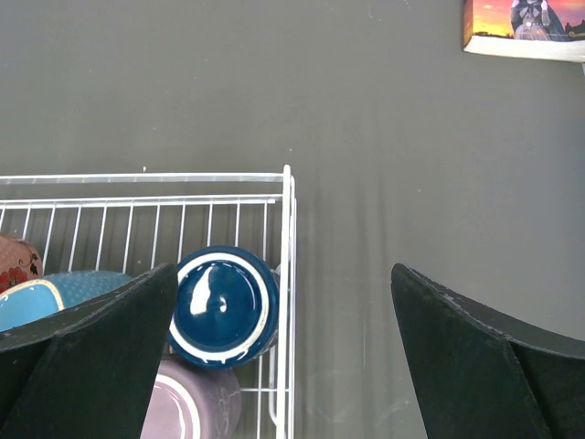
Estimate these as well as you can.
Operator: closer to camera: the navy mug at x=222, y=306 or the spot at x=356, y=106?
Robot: navy mug at x=222, y=306
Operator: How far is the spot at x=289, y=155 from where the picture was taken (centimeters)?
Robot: 40.8
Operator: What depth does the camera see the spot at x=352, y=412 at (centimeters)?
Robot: 33.7
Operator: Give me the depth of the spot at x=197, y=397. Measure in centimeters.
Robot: 22.7
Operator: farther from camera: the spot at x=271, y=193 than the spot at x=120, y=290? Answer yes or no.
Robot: Yes.
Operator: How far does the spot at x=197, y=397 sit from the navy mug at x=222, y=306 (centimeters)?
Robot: 5.8
